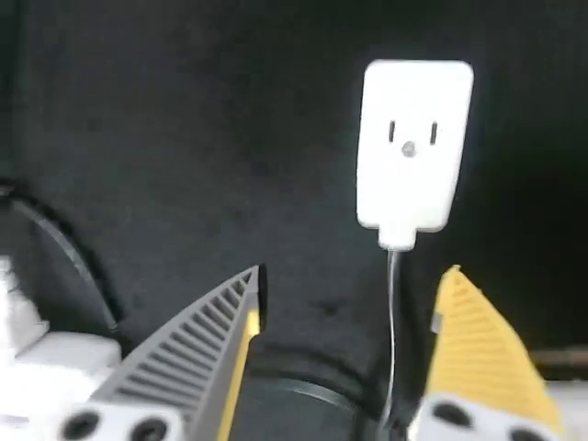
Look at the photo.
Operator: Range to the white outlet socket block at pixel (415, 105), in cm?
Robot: 12 cm
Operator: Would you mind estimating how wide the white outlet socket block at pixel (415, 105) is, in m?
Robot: 0.03 m
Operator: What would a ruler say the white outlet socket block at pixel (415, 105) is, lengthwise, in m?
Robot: 0.05 m
